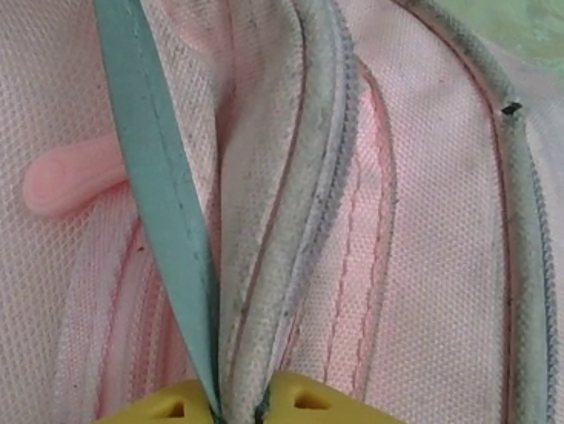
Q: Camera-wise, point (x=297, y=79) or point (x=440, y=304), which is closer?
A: Point (x=297, y=79)
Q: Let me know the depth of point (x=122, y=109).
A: Around 101 mm
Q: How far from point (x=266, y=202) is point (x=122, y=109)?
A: Around 31 mm
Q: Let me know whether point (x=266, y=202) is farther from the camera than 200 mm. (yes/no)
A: No
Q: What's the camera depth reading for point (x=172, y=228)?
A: Around 95 mm
